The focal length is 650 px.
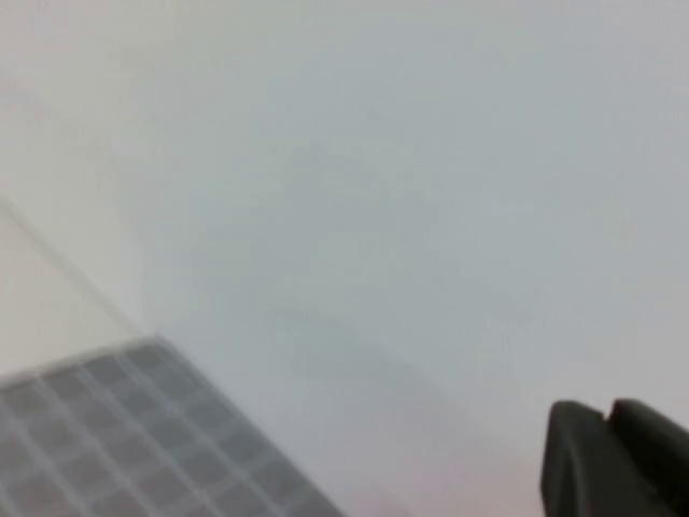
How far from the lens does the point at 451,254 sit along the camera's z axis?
0.400m

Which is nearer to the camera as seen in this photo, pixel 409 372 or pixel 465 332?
pixel 465 332

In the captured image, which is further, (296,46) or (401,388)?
(401,388)

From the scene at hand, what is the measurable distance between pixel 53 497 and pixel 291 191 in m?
0.277

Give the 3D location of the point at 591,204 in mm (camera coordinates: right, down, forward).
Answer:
(127, -35, 336)

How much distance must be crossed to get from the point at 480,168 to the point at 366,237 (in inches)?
3.94

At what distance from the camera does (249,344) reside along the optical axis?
22.19 inches

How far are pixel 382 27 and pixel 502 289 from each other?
169mm

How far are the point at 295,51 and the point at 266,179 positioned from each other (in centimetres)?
9.8

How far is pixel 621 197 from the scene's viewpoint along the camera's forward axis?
1.068 ft

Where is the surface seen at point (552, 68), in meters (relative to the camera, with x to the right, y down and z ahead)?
(0.105, -0.102, 0.329)

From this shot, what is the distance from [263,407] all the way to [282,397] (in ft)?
0.104

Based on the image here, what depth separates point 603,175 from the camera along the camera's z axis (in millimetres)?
328

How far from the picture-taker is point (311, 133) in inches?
17.55

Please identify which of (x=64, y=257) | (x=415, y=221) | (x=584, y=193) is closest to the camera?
(x=584, y=193)

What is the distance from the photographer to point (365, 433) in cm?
50.0

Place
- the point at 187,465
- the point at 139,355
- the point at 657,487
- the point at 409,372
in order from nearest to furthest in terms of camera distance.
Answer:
1. the point at 657,487
2. the point at 409,372
3. the point at 187,465
4. the point at 139,355

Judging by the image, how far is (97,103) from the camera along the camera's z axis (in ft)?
1.983

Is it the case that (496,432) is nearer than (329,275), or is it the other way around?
(496,432)

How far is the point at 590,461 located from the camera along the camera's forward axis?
0.092 meters

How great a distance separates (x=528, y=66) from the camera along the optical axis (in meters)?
0.337

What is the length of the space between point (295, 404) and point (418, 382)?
0.452 ft

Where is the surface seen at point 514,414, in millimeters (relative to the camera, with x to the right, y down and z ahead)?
(106, 87, 406)
